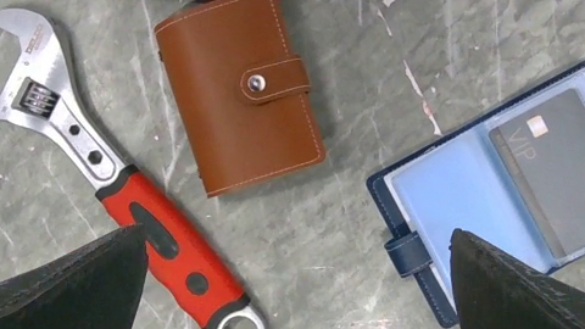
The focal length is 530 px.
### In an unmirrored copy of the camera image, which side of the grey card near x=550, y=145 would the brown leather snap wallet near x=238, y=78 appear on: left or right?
Left

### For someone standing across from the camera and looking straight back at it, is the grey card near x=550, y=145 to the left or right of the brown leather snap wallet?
Left

